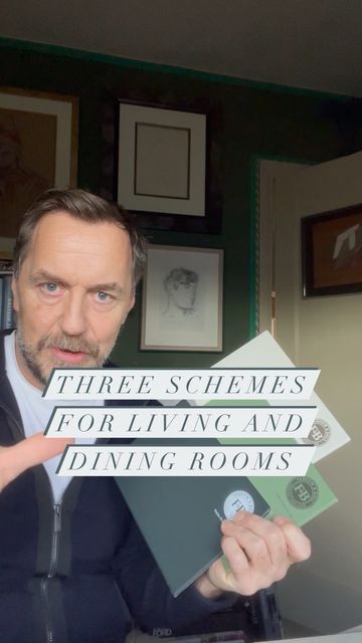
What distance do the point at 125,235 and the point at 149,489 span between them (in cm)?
12

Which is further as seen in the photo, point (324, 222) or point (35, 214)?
point (324, 222)

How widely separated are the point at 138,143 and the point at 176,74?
0.51 metres

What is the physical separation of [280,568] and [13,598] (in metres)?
0.14

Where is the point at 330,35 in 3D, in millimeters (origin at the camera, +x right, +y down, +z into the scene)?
(259, -497, 1157)

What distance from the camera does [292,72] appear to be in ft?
3.83

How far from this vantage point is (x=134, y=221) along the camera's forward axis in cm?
34

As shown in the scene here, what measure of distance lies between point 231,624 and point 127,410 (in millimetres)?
230

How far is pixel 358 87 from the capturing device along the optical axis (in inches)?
43.3

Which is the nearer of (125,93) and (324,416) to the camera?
(324,416)

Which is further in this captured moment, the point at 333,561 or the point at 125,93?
the point at 125,93

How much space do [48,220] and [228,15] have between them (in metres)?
0.96

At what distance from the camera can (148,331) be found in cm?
112

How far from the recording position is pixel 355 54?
1140 millimetres

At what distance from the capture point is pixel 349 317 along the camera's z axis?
27.6 inches

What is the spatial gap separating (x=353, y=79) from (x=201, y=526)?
0.98 m

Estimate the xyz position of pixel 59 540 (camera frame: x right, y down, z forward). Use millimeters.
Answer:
(-63, 114, 346)

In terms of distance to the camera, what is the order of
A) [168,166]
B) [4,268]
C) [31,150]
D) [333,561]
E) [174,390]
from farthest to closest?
[31,150]
[333,561]
[168,166]
[4,268]
[174,390]

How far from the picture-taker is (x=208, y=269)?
47.8 inches

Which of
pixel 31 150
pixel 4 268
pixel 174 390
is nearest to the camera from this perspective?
pixel 174 390

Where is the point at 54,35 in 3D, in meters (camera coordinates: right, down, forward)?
(-0.23, -0.52, 1.22)

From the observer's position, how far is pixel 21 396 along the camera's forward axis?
0.32m

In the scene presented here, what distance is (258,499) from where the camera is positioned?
30cm
